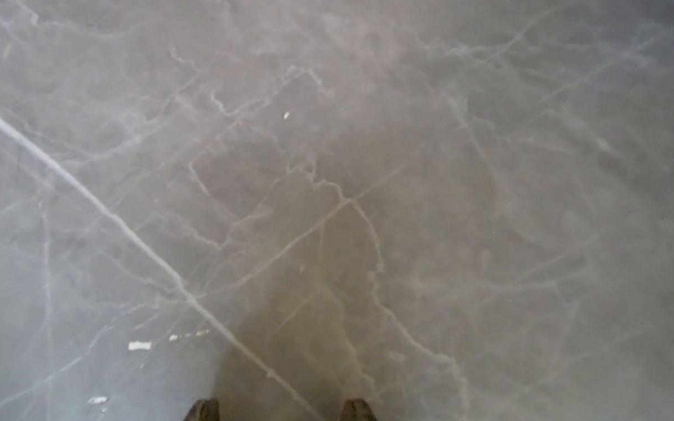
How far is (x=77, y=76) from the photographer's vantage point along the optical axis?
95 millimetres

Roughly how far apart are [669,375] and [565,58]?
0.264 feet

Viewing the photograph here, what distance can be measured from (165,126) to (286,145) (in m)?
0.034

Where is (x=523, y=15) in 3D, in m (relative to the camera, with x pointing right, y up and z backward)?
(0.049, 0.050, -0.113)

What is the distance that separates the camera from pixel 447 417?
0.342 feet

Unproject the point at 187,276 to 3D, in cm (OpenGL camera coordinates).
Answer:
(-4.1, -1.7, -9.6)

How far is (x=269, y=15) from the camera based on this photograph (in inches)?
4.08

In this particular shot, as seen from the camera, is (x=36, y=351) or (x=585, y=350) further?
(x=585, y=350)

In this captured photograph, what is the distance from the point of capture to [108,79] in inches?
3.77

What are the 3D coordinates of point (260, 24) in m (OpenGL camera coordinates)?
(-0.022, 0.049, -0.103)

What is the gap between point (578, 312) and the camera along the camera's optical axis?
0.111 metres

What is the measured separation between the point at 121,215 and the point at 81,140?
0.023 meters

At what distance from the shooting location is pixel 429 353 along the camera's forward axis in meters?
0.105

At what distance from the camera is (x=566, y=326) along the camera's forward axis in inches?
4.33

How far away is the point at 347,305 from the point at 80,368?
0.244 feet

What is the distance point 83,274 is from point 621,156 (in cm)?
14.7

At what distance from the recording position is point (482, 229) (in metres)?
0.108

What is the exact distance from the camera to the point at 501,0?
0.370ft

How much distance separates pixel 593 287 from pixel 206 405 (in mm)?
103
